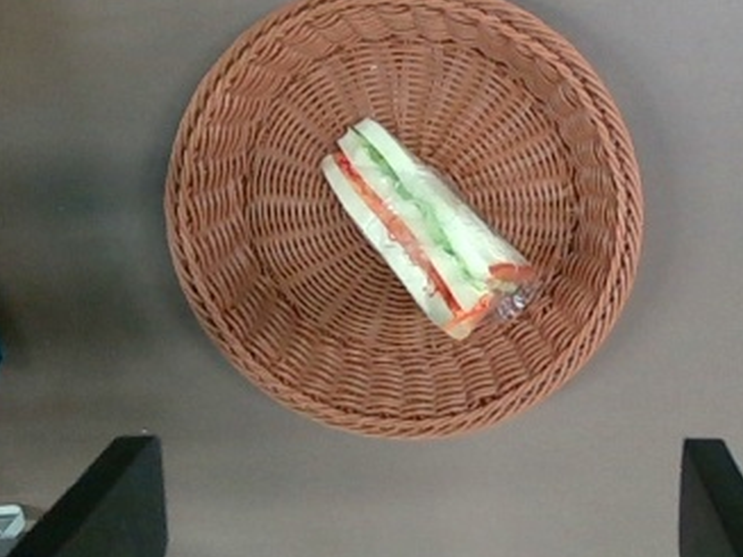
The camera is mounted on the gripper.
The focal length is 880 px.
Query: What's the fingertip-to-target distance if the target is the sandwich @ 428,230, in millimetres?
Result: 338 millimeters
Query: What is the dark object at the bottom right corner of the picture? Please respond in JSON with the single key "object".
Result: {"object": "gripper finger"}
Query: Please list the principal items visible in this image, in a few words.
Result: Wrapped sandwich, round woven basket, grey surface, dark gripper fingers
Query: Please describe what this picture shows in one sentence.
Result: The picture shows, from above, a wrapped sandwich lying in a round brown woven basket on a grey surface, with two dark gripper fingers visible at the lower corners.
